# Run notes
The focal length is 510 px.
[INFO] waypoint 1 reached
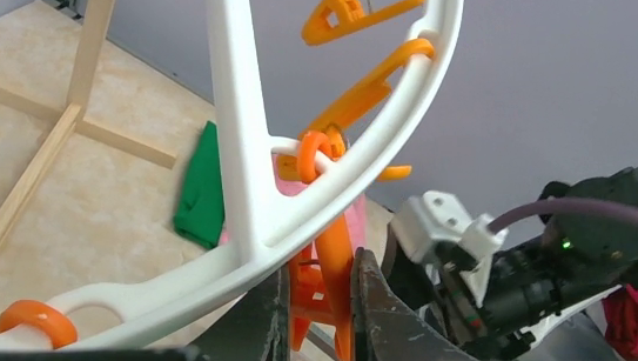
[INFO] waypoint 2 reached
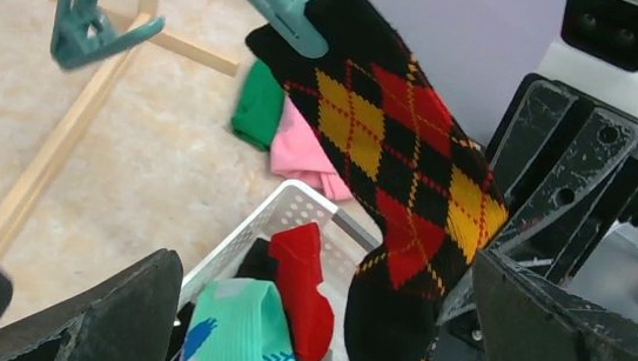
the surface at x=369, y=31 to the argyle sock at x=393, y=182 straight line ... 68 millimetres.
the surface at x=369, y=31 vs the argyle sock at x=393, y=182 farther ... The argyle sock at x=393, y=182.
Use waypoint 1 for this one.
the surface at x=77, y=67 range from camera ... 589 millimetres.
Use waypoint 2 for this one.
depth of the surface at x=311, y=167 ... 656 millimetres.
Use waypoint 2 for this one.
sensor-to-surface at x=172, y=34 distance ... 707 millimetres.
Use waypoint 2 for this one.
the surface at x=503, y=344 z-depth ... 120 millimetres.
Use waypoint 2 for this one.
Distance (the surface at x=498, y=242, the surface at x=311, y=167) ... 445 millimetres.
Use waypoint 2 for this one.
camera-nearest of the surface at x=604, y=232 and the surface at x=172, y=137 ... The surface at x=604, y=232.
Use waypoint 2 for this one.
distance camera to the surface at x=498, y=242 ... 222 millimetres.
